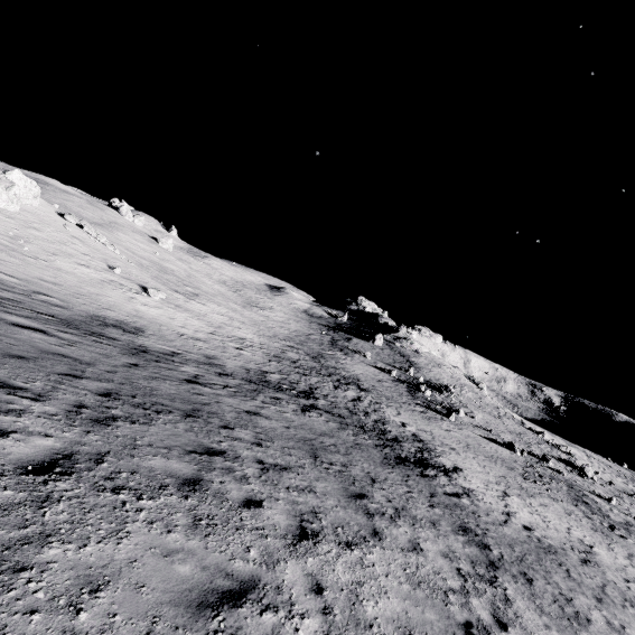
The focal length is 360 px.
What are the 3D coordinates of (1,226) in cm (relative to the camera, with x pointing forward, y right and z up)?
(2612, -2190, 623)

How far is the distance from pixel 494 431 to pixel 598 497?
1490 centimetres

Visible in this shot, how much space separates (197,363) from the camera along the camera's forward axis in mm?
20083

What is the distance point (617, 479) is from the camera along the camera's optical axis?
171 feet

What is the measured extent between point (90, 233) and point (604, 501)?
55.3 m

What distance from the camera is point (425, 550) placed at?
8.07 metres

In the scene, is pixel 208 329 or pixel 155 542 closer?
pixel 155 542

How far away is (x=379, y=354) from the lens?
74854 mm

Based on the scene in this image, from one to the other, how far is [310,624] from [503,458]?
3331 centimetres

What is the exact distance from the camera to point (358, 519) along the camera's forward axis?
8033 mm

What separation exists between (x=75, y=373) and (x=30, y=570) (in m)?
7.15

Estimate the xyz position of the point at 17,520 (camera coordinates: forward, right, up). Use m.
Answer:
(3.94, -3.19, -2.17)

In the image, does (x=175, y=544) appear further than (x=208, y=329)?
No

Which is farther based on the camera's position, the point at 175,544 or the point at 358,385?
the point at 358,385

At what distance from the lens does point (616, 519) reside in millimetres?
26265

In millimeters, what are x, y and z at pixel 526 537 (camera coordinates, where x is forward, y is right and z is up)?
(13242, 8043, -8445)

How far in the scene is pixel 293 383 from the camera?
27.1 m

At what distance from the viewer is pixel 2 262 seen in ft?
67.6

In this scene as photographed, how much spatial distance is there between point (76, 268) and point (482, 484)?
1231 inches

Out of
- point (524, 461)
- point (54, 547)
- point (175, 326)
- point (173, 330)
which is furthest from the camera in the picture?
point (524, 461)

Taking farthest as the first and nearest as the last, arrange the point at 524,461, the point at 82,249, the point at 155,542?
1. the point at 524,461
2. the point at 82,249
3. the point at 155,542

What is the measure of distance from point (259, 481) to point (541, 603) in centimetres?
739

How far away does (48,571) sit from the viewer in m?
3.49
